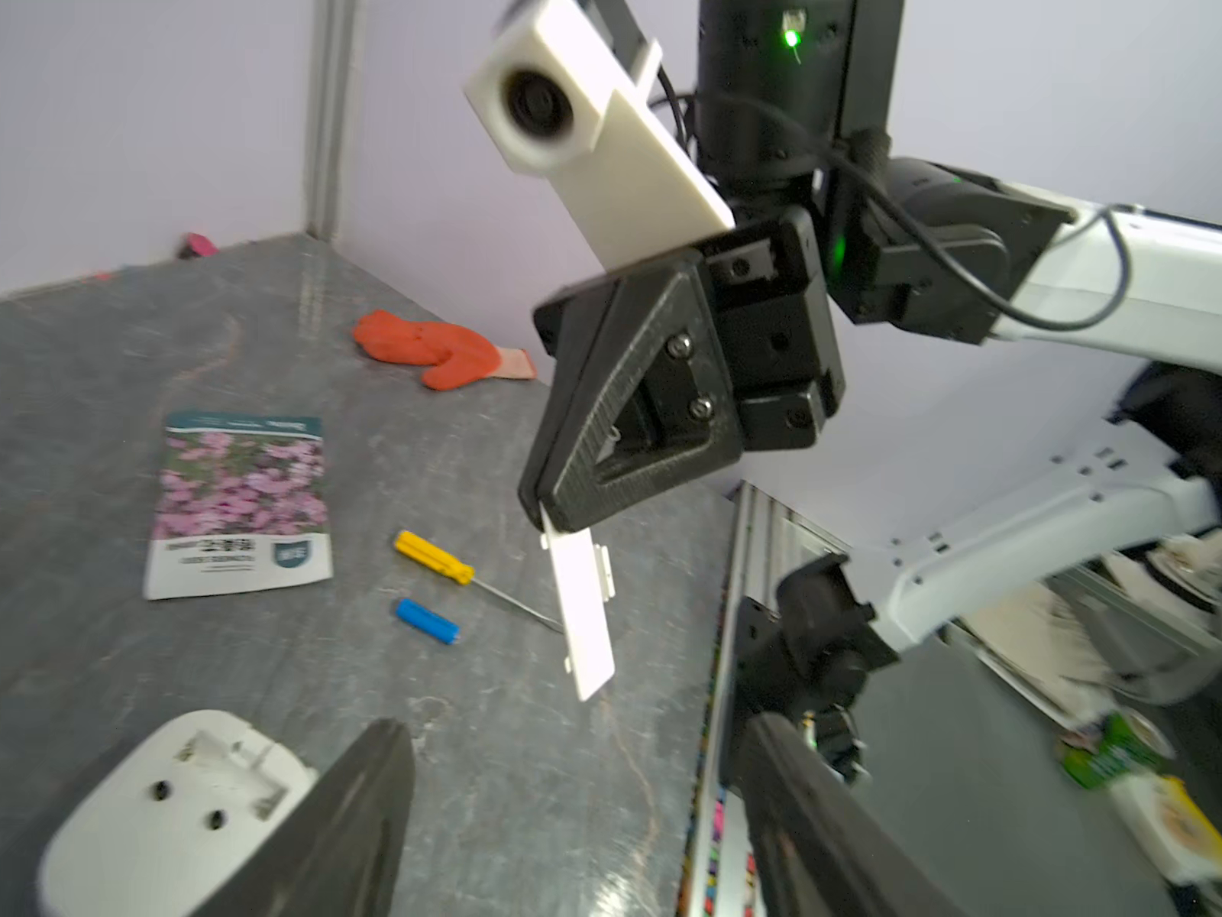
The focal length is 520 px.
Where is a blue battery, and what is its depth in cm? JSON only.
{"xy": [422, 619], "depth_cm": 39.0}
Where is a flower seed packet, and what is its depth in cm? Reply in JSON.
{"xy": [239, 536], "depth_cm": 38.1}
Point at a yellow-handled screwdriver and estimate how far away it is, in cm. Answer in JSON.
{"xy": [412, 545], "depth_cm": 42.6}
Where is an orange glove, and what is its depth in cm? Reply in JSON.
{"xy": [438, 345], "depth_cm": 64.0}
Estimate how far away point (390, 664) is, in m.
0.369
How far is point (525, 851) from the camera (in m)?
0.322
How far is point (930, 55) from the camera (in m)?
0.479
